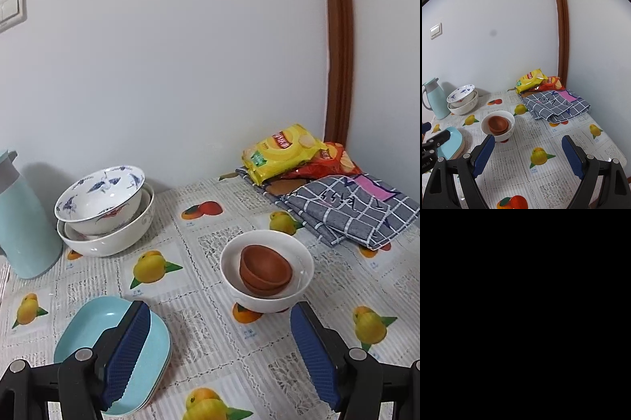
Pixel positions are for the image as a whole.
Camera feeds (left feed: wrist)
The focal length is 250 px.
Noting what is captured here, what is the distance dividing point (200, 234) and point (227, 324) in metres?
0.18

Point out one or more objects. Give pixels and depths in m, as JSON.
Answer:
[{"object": "light blue thermos jug", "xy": [11, 218], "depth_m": 0.321}, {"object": "blue-patterned bowl", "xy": [100, 199], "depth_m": 0.482}, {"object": "folded checked cloth", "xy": [353, 207], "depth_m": 0.425}, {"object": "large white bowl", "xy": [112, 237], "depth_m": 0.354}]

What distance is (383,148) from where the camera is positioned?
551 mm

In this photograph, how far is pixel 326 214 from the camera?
377mm

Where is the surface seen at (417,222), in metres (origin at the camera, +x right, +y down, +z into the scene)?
(0.554, 0.012, 0.489)

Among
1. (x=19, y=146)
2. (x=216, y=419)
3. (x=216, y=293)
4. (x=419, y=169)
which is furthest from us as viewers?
(x=419, y=169)

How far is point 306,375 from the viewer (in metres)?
0.22

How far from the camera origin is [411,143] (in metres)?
0.46

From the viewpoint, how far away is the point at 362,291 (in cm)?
30.3

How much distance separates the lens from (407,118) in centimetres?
44.3

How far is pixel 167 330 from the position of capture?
25.0cm

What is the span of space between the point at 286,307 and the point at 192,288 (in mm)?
137

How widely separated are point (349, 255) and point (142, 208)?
0.37 m

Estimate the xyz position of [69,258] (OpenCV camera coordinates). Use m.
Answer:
(-0.274, 0.086, 0.416)

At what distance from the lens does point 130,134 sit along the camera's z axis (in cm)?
49.0

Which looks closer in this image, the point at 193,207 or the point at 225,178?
the point at 193,207

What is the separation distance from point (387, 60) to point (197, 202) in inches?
24.47

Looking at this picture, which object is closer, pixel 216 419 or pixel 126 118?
pixel 216 419
